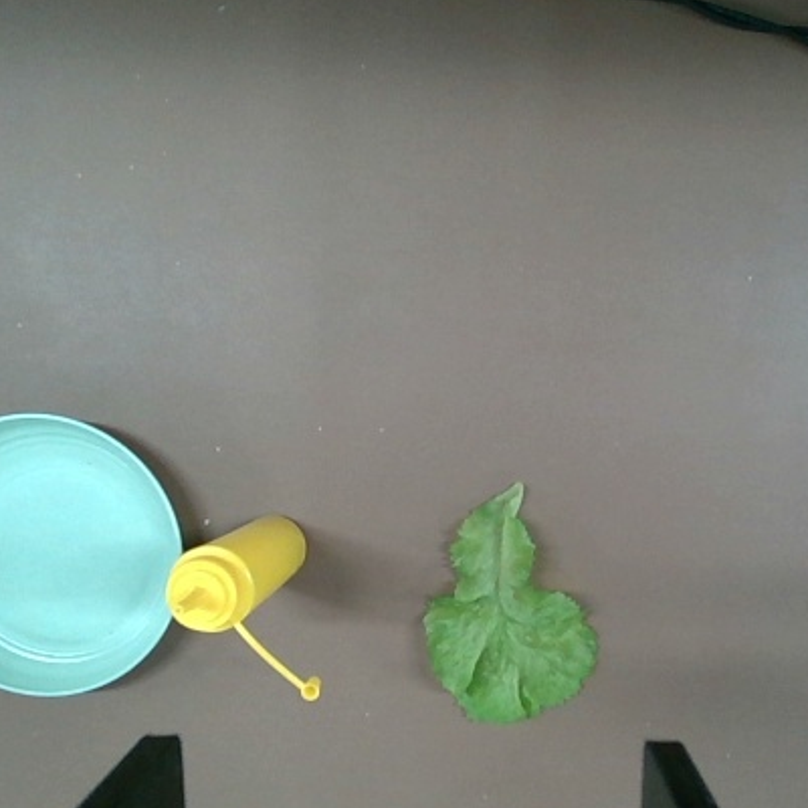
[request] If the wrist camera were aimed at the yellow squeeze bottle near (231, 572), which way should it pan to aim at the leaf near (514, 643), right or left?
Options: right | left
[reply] right
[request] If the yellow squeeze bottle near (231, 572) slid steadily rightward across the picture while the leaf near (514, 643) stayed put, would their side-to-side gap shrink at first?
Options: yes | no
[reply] yes
